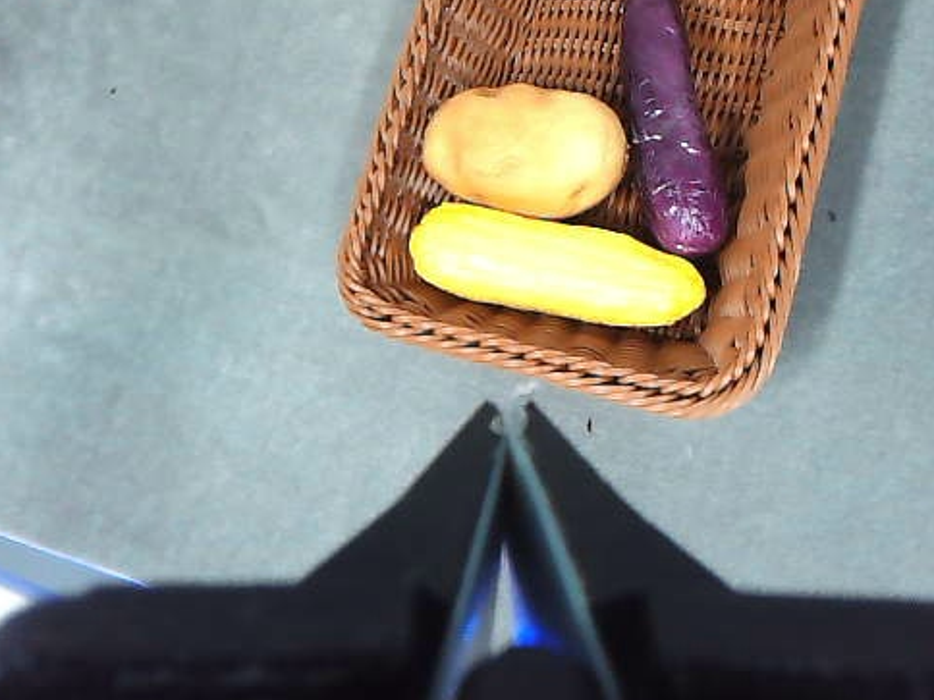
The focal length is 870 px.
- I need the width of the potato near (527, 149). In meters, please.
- 0.055 meters
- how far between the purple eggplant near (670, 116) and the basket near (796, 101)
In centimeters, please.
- 5.2 centimeters
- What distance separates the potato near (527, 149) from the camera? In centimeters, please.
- 36.7 centimeters
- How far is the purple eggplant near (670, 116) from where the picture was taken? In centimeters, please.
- 37.3 centimeters
